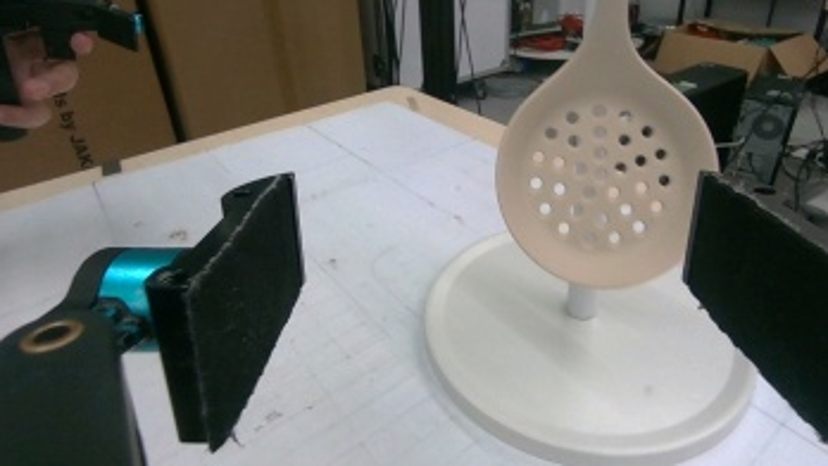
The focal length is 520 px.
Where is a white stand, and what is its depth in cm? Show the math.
Position in the image: (612, 391)
Endpoints: (428, 324), (747, 400)
Size in the image = √((747 − 428)² + (400 − 324)²) = 328 px
Physical size ≈ 18.4 cm
Depth = focal length × physical size ÷ size in the image = 520 × 18.4 ÷ 328 = 29.2 cm
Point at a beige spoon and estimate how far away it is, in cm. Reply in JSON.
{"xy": [605, 143], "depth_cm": 23.7}
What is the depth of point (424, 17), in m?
1.566
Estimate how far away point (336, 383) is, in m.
0.312
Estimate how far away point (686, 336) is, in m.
0.316
